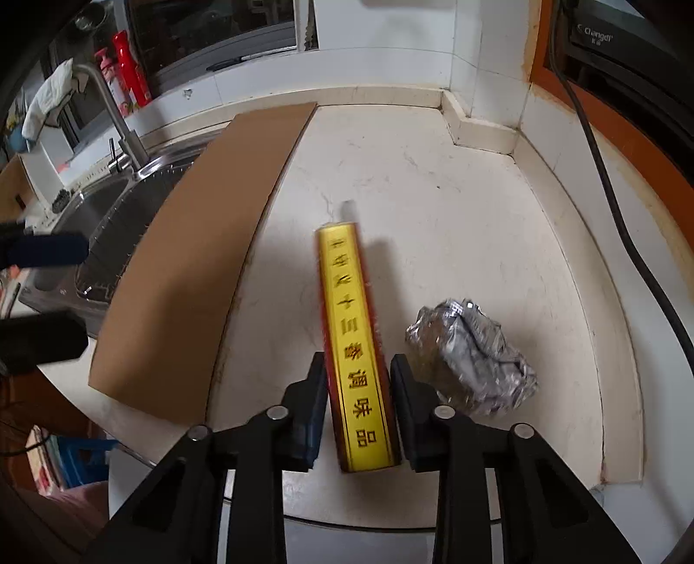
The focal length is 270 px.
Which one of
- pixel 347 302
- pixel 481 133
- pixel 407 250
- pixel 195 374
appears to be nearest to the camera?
pixel 347 302

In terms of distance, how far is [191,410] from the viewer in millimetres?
152

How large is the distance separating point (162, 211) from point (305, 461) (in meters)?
0.356

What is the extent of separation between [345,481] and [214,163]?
409 millimetres

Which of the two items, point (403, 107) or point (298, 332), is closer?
point (298, 332)

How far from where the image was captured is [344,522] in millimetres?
117

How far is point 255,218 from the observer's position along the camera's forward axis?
242mm

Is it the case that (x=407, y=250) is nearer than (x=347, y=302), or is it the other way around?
(x=347, y=302)

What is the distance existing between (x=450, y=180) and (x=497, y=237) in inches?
3.46

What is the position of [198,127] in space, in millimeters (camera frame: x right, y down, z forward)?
(-362, -400, 456)

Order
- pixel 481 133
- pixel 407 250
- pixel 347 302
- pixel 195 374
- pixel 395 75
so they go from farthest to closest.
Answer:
pixel 395 75, pixel 481 133, pixel 407 250, pixel 195 374, pixel 347 302

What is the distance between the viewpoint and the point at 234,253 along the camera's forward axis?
0.220 meters

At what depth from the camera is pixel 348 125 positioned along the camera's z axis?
13.50 inches

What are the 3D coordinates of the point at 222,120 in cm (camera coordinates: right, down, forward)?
(-28.8, -39.2, 44.4)

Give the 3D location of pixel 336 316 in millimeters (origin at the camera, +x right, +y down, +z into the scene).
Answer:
(-7, 9, 121)

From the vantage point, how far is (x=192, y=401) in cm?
15.5

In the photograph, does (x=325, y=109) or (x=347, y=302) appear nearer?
(x=347, y=302)

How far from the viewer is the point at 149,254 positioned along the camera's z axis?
0.235m

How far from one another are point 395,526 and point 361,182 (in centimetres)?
29.4

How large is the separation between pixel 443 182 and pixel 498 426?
23.6 centimetres

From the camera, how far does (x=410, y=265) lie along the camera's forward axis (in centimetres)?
20.3

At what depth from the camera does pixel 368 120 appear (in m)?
0.351

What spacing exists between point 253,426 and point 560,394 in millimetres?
193
